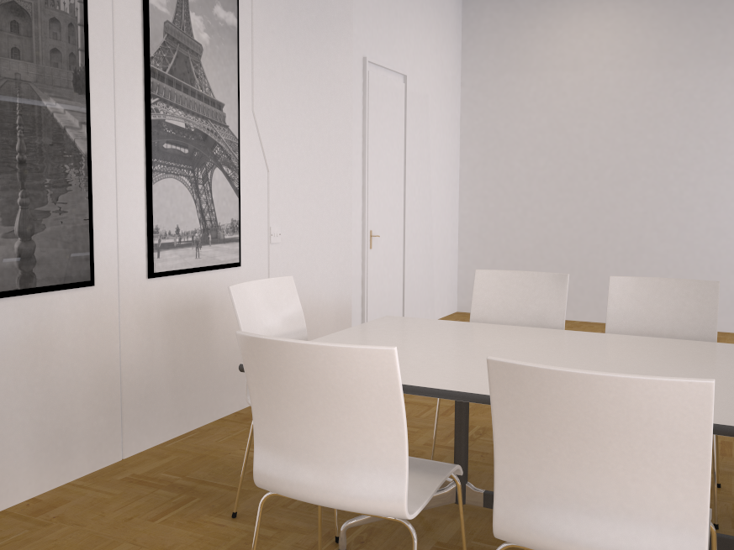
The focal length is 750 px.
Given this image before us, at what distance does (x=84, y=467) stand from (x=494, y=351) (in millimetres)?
1998

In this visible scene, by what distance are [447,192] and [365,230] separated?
2.10 meters

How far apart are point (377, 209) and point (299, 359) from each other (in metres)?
4.63

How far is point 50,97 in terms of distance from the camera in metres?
3.14

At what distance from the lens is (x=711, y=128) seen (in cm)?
723

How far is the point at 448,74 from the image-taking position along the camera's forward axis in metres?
7.93

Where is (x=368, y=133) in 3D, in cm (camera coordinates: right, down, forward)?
(1, -119, 624)

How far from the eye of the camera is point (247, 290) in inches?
123

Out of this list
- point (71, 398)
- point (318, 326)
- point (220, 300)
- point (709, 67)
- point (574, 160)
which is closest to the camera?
point (71, 398)

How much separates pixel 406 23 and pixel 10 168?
15.4 feet

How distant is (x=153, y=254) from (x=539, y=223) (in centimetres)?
521

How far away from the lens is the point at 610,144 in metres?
7.65

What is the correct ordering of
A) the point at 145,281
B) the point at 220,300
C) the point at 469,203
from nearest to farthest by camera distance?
the point at 145,281 → the point at 220,300 → the point at 469,203

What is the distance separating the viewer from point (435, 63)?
24.9 feet

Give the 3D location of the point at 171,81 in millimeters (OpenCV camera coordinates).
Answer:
(-1003, -999, 3807)

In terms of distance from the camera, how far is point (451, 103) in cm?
804

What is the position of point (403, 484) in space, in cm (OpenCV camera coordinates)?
(9, 54, 192)

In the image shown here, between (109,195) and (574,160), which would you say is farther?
(574,160)

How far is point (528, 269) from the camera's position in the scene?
26.7 feet

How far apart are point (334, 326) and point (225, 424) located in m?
1.50

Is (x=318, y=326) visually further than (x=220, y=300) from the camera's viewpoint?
Yes

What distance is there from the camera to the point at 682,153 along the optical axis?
7.36m

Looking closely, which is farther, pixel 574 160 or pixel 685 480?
pixel 574 160
